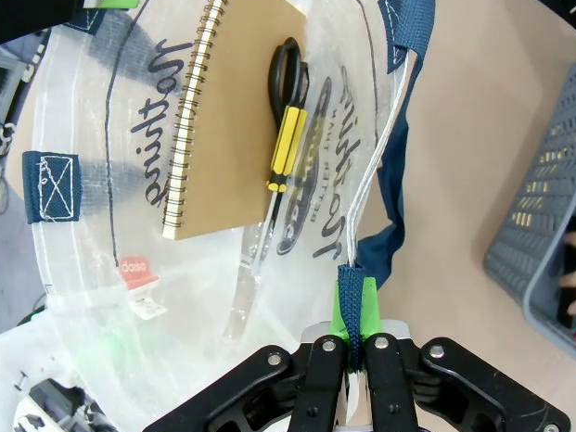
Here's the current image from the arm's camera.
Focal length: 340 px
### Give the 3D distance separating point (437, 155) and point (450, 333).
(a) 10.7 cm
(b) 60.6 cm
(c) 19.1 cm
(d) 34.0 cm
(c) 19.1 cm

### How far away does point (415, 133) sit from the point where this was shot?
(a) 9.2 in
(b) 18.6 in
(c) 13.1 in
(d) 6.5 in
(c) 13.1 in

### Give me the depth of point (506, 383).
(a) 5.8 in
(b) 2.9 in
(b) 2.9 in

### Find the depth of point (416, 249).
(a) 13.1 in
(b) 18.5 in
(a) 13.1 in

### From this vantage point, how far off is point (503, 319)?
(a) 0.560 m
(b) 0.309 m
(b) 0.309 m

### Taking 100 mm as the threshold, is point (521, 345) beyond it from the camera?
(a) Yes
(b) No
(a) Yes

